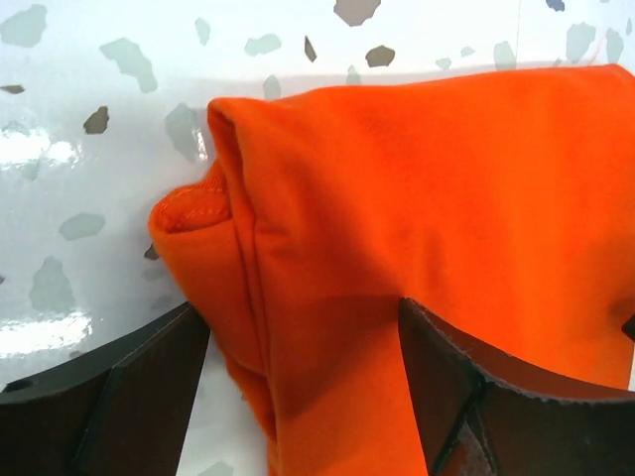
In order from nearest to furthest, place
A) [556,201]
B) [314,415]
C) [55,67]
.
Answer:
[55,67] < [314,415] < [556,201]

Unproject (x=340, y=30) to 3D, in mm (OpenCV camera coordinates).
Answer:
(7, -84, 152)

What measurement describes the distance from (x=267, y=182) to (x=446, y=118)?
2.98 inches

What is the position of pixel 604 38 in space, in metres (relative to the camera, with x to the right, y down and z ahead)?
(0.153, -0.111, 0.208)

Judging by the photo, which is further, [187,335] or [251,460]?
[251,460]

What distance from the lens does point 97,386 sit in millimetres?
73

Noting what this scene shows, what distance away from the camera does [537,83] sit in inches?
6.46

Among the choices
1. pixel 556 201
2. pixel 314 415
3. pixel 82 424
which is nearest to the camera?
pixel 82 424

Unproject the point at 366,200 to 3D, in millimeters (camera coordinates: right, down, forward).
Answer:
(15, -14, 133)

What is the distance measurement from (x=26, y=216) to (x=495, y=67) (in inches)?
8.02

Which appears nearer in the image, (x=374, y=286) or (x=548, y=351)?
(x=374, y=286)

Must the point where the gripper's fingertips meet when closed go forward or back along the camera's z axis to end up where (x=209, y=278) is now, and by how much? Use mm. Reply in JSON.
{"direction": "back", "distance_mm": 20}

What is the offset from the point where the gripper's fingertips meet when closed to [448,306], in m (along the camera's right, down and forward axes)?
(0.060, 0.003, 0.011)

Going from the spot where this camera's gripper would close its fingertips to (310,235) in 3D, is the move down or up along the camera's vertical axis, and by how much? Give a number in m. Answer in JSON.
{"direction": "up", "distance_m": 0.026}

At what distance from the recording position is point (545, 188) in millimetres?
169

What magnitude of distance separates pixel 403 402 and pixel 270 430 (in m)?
0.055

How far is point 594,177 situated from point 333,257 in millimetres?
134

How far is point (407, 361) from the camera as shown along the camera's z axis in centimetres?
13.2

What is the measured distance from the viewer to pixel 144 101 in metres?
0.131

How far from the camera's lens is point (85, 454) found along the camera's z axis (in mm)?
69

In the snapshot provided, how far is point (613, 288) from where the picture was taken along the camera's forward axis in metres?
0.197

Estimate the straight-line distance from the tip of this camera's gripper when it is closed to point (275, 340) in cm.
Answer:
1.9

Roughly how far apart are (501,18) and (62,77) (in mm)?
185

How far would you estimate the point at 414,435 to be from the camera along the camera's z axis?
0.537 ft

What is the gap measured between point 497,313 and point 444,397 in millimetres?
89

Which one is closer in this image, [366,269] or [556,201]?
[366,269]

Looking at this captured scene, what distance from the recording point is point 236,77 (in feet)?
0.462
